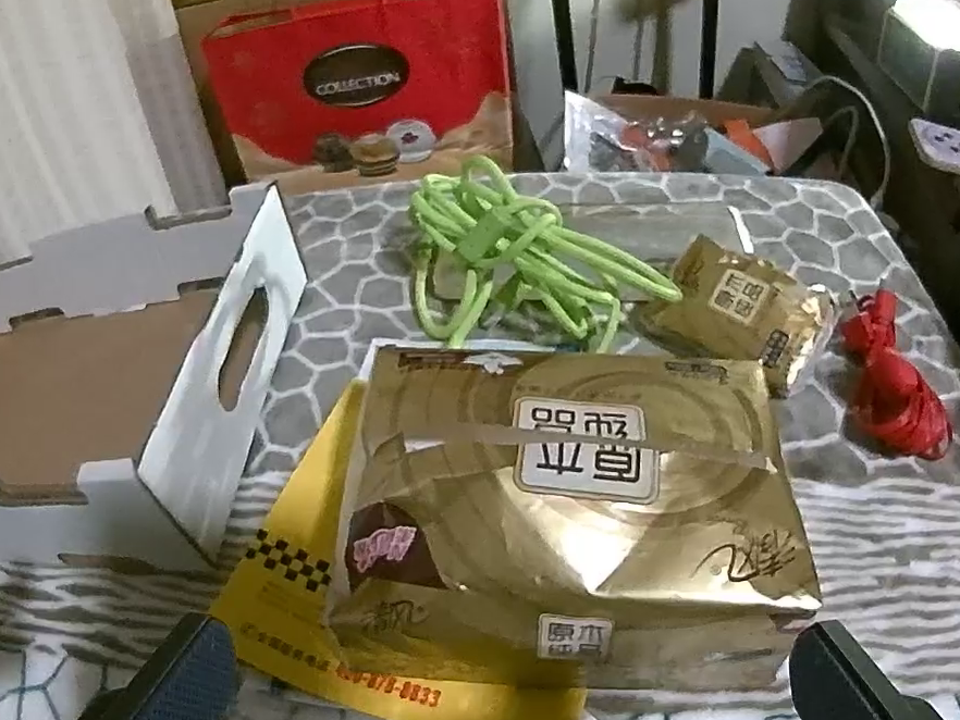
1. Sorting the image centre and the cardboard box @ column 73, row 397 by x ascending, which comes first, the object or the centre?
The object
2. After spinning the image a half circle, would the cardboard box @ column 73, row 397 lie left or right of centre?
Right
